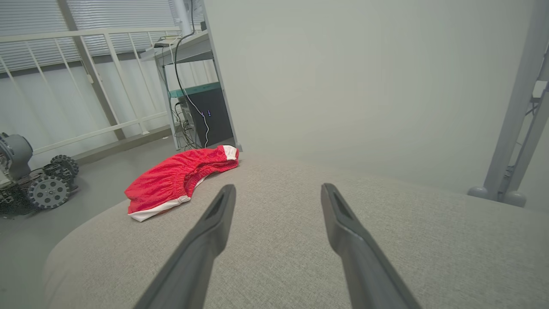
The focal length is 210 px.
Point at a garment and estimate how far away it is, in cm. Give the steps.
Position in the image: (180, 177)
Edge pixels: (129, 202), (238, 151)
Apparent span = √((238 - 129)² + (202 - 151)²) = 120 px
Actual span ≈ 24.6 cm
Distance = focal length × actual span / apparent span = 210 × 24.6 / 120 = 43.0 cm
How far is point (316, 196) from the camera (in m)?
0.339
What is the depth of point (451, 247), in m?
0.216
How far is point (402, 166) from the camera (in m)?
0.608
